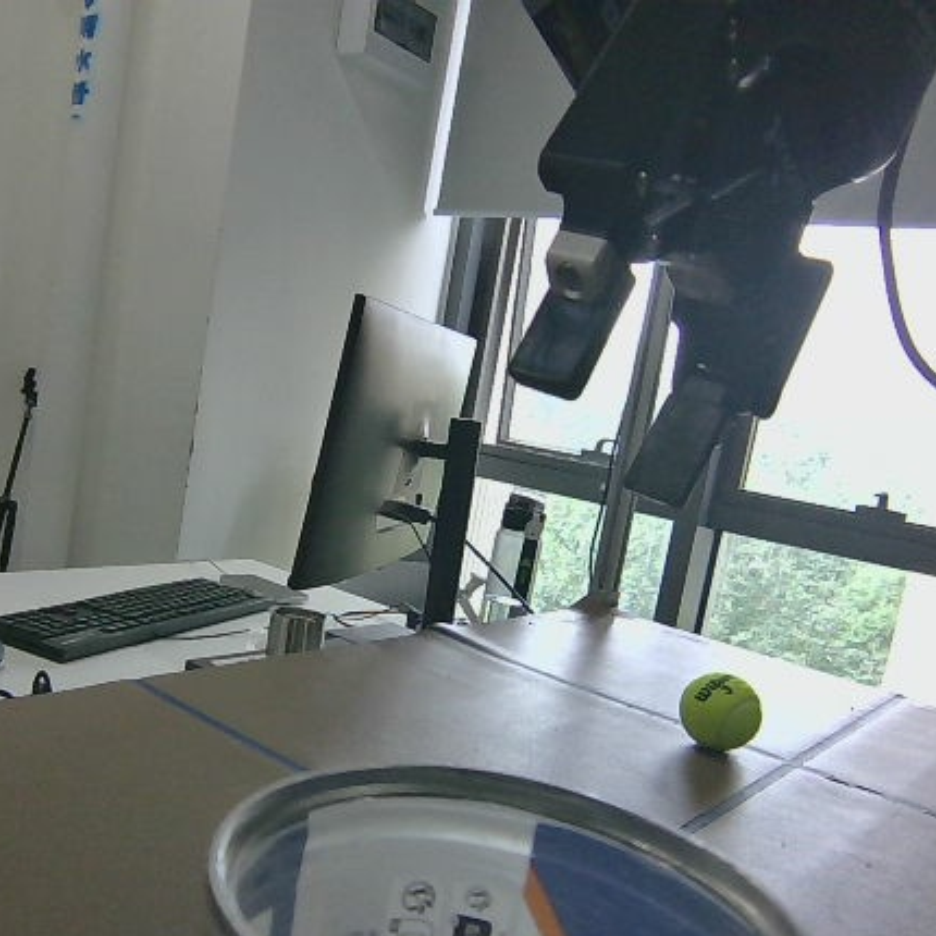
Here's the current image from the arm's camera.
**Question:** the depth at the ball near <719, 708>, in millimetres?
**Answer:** Close to 846 millimetres.

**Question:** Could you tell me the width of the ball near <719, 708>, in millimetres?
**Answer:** 65 millimetres

